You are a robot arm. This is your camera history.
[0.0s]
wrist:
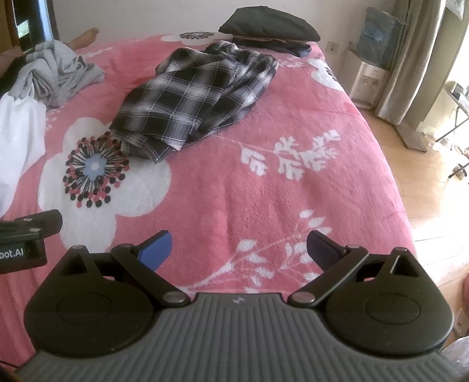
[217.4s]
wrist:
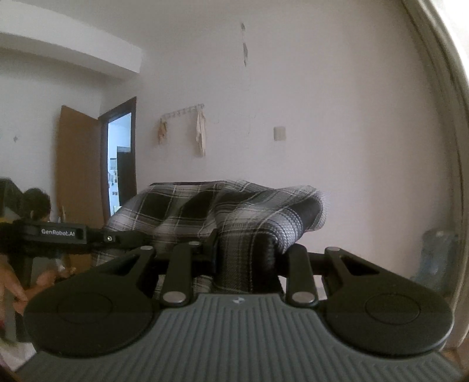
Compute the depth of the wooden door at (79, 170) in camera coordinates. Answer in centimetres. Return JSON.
{"estimate_cm": 190.2}

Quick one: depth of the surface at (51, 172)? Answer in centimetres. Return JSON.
{"estimate_cm": 171.0}

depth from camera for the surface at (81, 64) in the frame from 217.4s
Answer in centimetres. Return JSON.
{"estimate_cm": 158.4}

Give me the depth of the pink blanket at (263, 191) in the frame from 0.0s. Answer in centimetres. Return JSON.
{"estimate_cm": 27.3}

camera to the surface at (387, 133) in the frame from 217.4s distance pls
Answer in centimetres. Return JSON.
{"estimate_cm": 101.7}

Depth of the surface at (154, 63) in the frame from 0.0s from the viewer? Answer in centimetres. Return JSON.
{"estimate_cm": 49.4}

